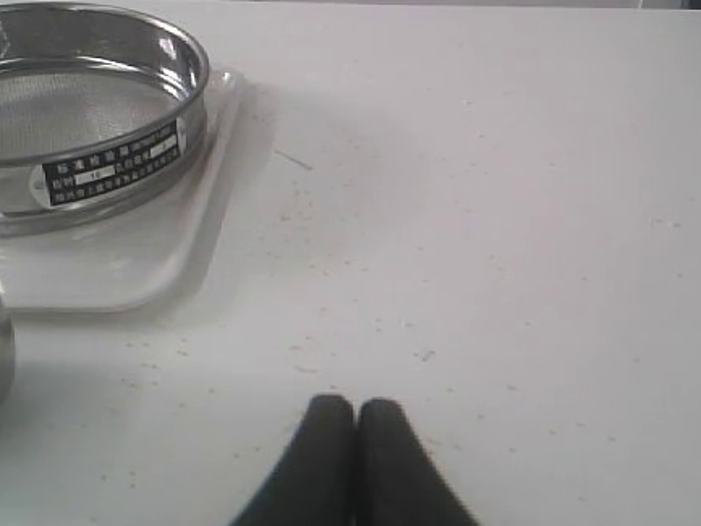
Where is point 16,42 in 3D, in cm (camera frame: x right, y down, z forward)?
(-22.4, -14.8, 54.0)

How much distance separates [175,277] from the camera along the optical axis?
1.309 ft

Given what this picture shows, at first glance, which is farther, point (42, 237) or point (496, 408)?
point (42, 237)

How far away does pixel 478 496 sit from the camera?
29.9cm

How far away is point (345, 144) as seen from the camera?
505 millimetres

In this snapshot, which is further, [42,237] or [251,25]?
[251,25]

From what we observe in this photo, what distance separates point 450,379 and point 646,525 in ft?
0.311

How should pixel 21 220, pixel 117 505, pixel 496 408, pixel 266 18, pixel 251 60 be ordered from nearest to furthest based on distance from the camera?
pixel 117 505
pixel 496 408
pixel 21 220
pixel 251 60
pixel 266 18

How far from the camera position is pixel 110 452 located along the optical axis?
319 millimetres

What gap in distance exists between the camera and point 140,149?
424mm

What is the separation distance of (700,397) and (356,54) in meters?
0.379

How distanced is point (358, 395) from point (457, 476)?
2.20 inches

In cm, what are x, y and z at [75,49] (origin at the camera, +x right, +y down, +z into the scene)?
(-18.9, -14.7, 55.0)

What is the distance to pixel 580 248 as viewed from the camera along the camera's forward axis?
415 mm

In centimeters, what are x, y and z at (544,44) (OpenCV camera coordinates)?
(15.1, -17.0, 61.9)

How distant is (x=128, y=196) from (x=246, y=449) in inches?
7.06

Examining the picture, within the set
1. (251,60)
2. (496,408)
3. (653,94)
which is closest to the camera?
(496,408)

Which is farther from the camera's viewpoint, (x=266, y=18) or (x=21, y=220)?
(x=266, y=18)

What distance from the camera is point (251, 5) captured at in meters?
0.696

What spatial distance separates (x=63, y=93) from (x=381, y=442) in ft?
1.635

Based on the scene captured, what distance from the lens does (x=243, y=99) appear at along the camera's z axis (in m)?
0.558

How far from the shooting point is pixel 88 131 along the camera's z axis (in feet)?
1.648

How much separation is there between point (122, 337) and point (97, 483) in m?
0.080
